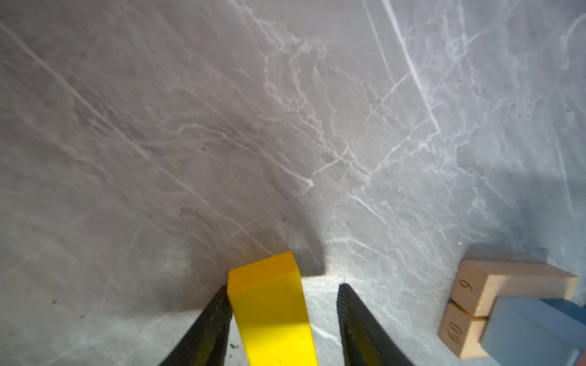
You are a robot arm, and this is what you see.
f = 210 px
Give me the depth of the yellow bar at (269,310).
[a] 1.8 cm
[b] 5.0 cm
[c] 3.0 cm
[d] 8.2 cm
[d]
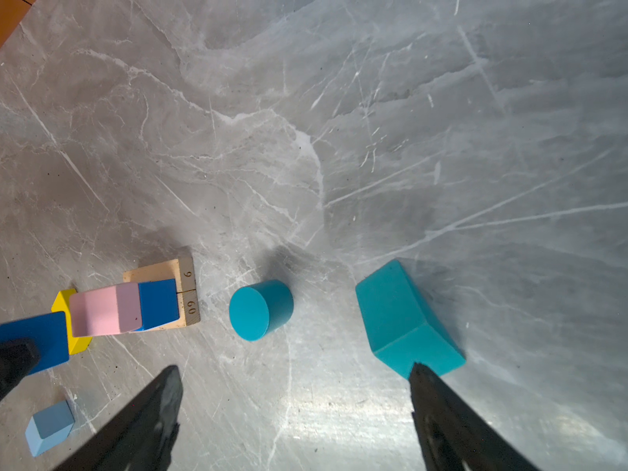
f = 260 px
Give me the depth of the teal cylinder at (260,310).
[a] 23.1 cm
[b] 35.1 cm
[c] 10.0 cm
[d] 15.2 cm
[d]
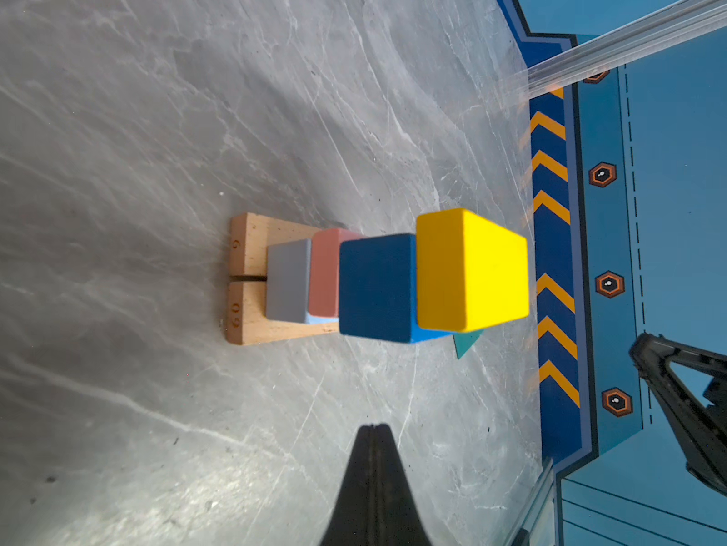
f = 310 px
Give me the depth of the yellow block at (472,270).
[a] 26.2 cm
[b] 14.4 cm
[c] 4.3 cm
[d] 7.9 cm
[d]
